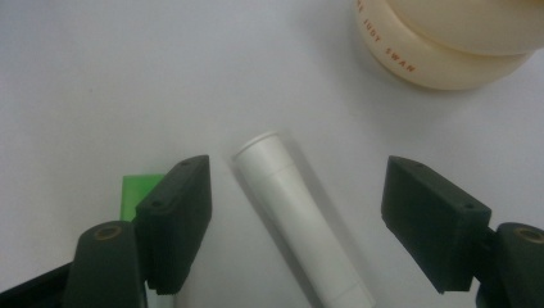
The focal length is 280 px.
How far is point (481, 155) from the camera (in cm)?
15.5
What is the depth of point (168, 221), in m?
0.066
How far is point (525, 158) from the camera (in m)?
0.155
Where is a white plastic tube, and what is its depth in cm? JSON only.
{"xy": [263, 161], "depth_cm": 12.7}
